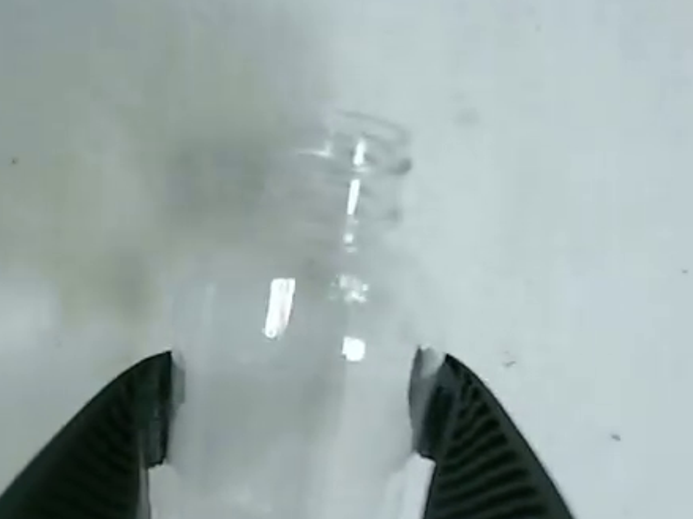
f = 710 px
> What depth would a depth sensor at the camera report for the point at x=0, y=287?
about 128 mm
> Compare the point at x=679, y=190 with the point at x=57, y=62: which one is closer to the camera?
the point at x=57, y=62
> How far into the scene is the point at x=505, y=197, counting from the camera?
about 135 mm
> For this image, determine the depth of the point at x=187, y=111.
about 123 mm
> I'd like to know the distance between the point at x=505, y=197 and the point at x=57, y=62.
about 82 mm
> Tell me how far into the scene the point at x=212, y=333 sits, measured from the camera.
about 132 mm
